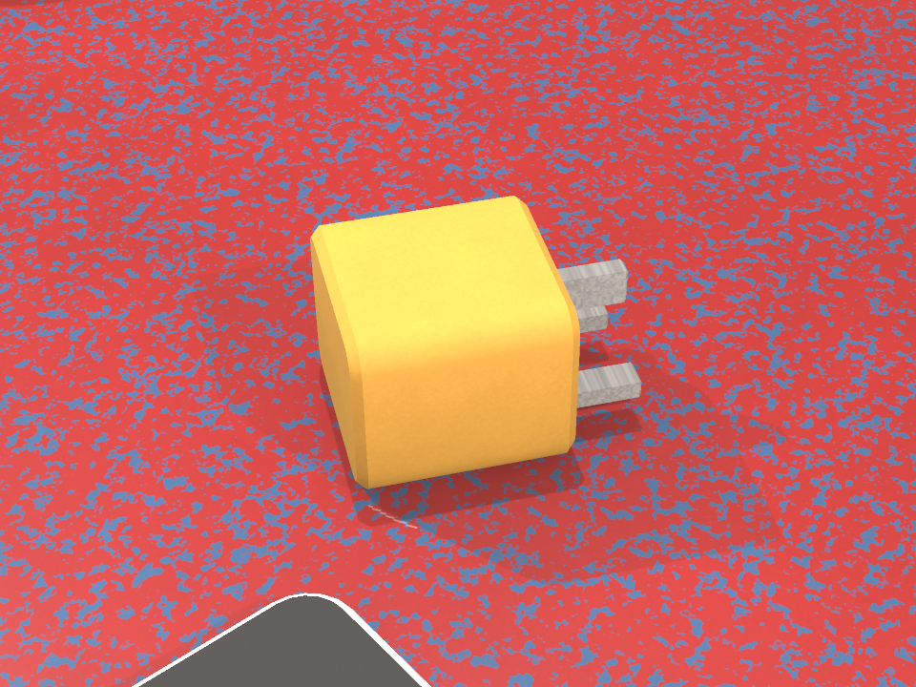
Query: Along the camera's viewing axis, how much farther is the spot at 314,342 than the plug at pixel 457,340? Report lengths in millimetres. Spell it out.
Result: Fifty-six millimetres
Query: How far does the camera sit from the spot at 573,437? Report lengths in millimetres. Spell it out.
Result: Three hundred forty-one millimetres
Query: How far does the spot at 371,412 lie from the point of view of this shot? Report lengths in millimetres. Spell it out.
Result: Three hundred twenty-two millimetres
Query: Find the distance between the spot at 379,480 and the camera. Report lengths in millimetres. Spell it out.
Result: Three hundred thirty-four millimetres
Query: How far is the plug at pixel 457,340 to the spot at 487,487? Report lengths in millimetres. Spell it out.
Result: Thirty-seven millimetres
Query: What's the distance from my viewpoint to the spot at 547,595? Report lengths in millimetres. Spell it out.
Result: Three hundred nineteen millimetres
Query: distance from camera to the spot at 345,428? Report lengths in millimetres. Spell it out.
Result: Three hundred thirty-nine millimetres
